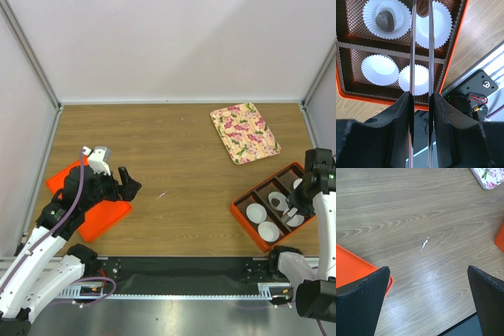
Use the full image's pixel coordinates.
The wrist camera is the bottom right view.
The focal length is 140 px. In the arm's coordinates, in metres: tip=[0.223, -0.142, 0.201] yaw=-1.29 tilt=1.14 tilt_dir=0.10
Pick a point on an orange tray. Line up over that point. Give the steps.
Orange tray: pixel (337, 266)
Going straight down, the gripper lands at: (399, 277)
Error right in the picture ≈ -0.128 m
Error up in the picture ≈ 0.020 m
Picture right, in the arm's axes = (cos(yaw), sin(yaw)) = (cos(-1.29), sin(-1.29)) = (0.277, -0.961)
Picture up, in the arm's axes = (-sin(yaw), cos(yaw)) = (0.961, 0.277)
Move = error right · picture right + error up · picture up = -0.128 · (0.277, -0.961) + 0.020 · (0.961, 0.277) = (-0.016, 0.129) m
Target = tip + move = (0.223, -0.142) + (-0.016, 0.129) = (0.207, -0.013) m
Length of the move = √((-0.016)² + 0.129²) = 0.130 m
Already lined up (within 0.02 m)? 0.130 ≥ 0.02, so no
